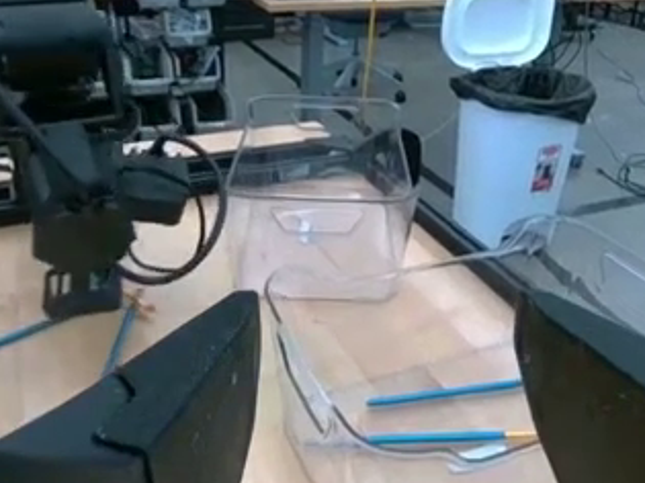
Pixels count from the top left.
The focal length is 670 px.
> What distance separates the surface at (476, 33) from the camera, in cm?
around 222.1 cm
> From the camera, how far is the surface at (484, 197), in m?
around 2.244 m
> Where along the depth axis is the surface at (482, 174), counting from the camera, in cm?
around 220.3 cm
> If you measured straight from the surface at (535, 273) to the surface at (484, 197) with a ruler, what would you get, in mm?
around 1692 mm
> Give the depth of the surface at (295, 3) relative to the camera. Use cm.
around 225.4 cm
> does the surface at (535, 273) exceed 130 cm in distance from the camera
no
